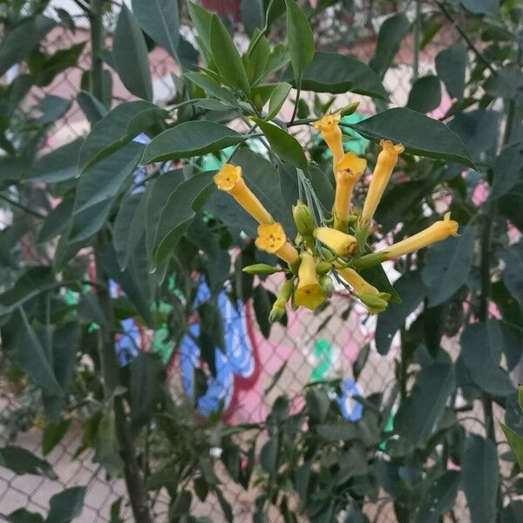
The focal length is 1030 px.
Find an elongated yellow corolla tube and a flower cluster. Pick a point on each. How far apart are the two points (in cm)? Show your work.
Elongated yellow corolla tube: at (379, 179), depth ≈ 41.9 cm
Flower cluster: at (329, 234), depth ≈ 39.3 cm
Difference in the image plane ≈ 3.2 cm
Depth difference = 41.9 − 39.3 = 2.6 cm
Straight-line distance = √(difference in the image plane² + depth difference²) = √(3.2² + 2.6²) = 4.1 cm
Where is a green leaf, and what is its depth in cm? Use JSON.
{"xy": [416, 134], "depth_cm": 44.1}
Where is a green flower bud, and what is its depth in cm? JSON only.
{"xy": [281, 301], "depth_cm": 39.8}
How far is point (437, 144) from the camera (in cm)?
43.6
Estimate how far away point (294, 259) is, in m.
0.401
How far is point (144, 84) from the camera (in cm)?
57.7
